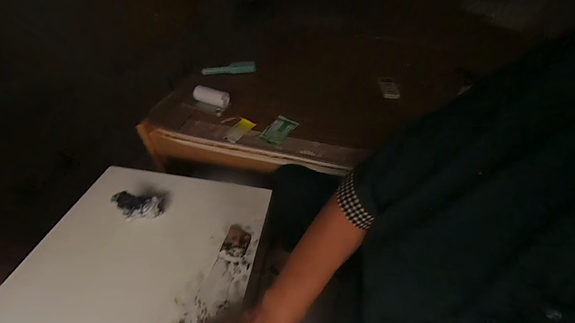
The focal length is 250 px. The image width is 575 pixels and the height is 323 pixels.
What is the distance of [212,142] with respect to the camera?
65.7 cm

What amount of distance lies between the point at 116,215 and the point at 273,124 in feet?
1.367

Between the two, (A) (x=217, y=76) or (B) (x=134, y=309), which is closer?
(B) (x=134, y=309)

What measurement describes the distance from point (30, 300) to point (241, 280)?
1.108 ft

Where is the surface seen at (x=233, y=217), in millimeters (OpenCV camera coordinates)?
(-107, 113, 494)

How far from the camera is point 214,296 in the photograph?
39.5 centimetres

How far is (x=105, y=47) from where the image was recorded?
63.4 cm

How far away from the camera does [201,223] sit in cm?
48.9

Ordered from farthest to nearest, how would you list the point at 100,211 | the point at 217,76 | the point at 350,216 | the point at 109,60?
the point at 217,76, the point at 109,60, the point at 100,211, the point at 350,216

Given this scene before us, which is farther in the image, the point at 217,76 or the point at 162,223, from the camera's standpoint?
the point at 217,76

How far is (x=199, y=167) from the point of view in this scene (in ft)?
2.487

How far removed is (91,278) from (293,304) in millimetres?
361

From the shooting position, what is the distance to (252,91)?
94.3 cm

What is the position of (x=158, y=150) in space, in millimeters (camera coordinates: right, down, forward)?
(-392, -35, 752)

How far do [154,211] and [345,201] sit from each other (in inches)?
14.49

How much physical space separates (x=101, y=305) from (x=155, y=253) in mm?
102

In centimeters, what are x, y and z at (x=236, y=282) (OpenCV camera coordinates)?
(-8.5, 20.1, 40.9)

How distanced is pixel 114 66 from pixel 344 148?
648 mm

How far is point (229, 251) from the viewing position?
1.466 ft

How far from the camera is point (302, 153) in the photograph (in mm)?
623

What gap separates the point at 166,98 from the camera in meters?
0.727

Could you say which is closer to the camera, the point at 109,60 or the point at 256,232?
the point at 256,232

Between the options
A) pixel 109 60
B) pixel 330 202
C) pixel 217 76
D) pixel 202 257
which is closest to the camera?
pixel 330 202
